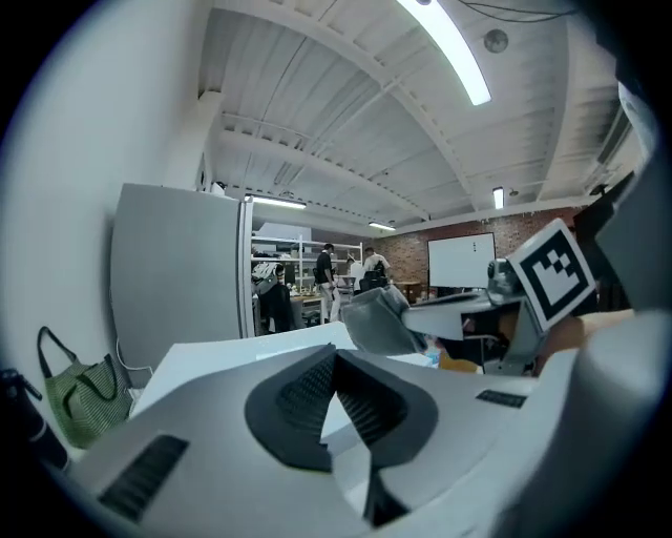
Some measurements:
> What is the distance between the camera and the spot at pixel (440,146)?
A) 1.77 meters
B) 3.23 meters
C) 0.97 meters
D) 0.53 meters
A
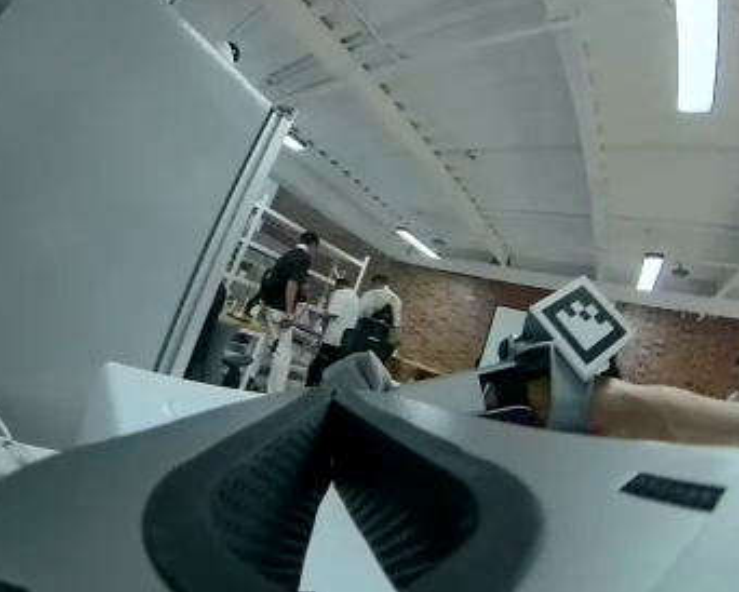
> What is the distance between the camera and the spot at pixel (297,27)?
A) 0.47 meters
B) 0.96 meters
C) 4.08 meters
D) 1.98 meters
D
